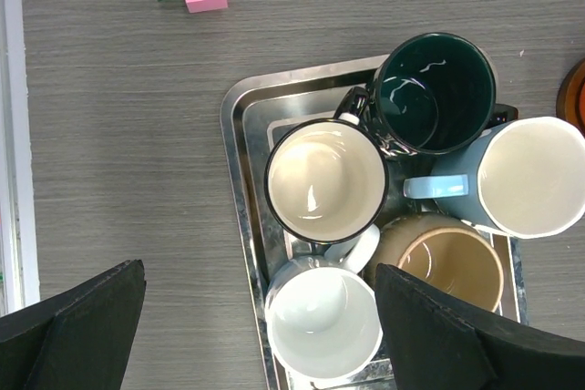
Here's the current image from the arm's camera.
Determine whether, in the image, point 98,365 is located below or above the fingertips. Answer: Below
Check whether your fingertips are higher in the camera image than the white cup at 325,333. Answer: Yes
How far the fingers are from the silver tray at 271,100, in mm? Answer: Approximately 255 millimeters
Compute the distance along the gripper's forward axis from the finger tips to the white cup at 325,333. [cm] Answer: Approximately 5.5 centimeters
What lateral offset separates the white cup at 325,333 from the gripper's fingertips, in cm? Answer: 5.3 centimeters right
